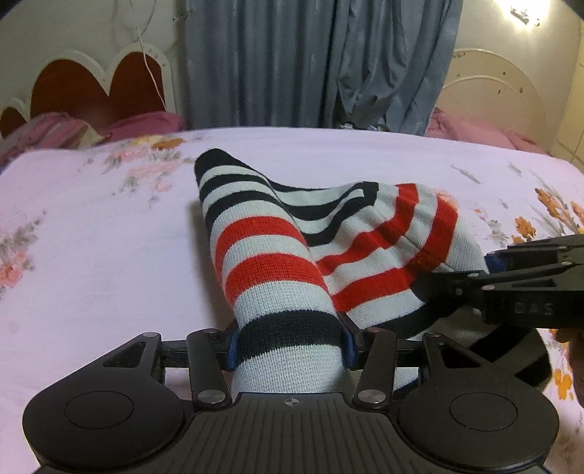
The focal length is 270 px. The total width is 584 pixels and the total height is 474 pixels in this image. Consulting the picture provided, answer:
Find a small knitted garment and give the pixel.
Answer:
(270,255)

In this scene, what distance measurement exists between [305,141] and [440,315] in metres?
0.343

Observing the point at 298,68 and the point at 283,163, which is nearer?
the point at 283,163

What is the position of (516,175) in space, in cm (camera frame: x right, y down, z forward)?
(48.0, -16.8, 42.2)

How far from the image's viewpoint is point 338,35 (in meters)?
0.872

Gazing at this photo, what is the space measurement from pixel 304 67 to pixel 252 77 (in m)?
0.230

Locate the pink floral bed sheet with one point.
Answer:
(91, 255)

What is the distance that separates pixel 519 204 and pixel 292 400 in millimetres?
498

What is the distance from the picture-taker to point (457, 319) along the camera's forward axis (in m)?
0.152

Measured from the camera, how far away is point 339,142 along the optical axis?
1.380 ft

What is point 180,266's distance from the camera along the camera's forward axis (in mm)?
237

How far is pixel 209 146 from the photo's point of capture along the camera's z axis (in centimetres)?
39.3

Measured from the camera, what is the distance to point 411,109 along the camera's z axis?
1165 millimetres

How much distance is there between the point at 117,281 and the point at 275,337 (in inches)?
7.45

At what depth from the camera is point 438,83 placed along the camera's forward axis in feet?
3.360

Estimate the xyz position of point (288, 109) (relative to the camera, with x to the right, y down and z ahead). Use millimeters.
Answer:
(-13, -669, 1161)

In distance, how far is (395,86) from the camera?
1.058 metres

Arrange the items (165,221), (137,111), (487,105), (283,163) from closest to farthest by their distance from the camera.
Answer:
(165,221) → (283,163) → (137,111) → (487,105)

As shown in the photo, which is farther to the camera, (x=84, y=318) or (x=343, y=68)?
(x=343, y=68)
